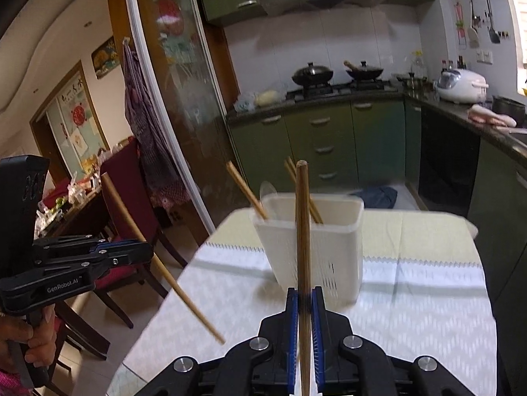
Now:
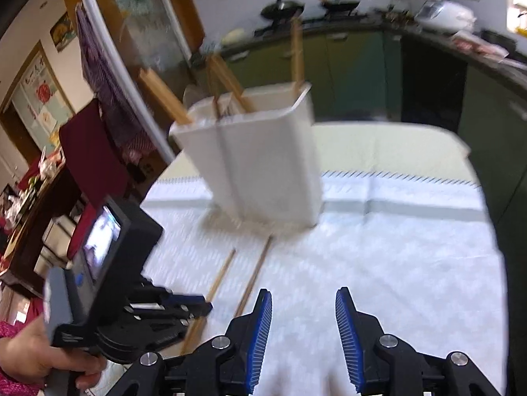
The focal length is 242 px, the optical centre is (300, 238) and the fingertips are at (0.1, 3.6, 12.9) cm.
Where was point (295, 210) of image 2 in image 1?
[342, 291]
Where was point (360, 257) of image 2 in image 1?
[389, 328]
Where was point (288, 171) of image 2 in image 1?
[343, 266]
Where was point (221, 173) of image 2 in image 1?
[284, 258]
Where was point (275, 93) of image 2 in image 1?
[335, 202]
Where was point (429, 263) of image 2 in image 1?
[440, 331]
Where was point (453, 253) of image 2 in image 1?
[459, 323]
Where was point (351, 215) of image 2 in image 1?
[383, 294]
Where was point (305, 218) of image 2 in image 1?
[348, 296]
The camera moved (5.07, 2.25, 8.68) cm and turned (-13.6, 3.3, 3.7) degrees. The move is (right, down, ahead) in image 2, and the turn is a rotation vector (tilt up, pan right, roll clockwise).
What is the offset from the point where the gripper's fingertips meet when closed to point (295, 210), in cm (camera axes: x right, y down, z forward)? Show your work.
Same point in image 1: (342, 291)
Lens distortion: too large to triangulate
Estimated depth: about 27.4 cm
Right of the camera = (x - centre x) * depth / focal length = (295 - 300) * 27.4 / 242 = -0.6 cm
Down from the camera = (y - centre y) * depth / focal length = (210 - 238) * 27.4 / 242 = -3.2 cm
From the fingertips = (right, down, depth) - fingertips = (-0.6, -3.2, 27.4) - (0.1, 3.6, 12.9) = (-0.7, -6.8, 14.5) cm
Between the fingers? no
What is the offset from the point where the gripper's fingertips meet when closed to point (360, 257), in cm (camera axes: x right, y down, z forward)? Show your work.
Same point in image 1: (389, 328)
Lens distortion: too large to triangulate
Estimated depth: about 26.6 cm
Right of the camera: about 6.8 cm
Down from the camera: about 2.1 cm
From the fingertips = (right, down, depth) - fingertips = (6.8, 2.1, 26.6) - (0.1, 3.6, 12.9) = (6.7, -1.5, 13.7) cm
Between the fingers? no
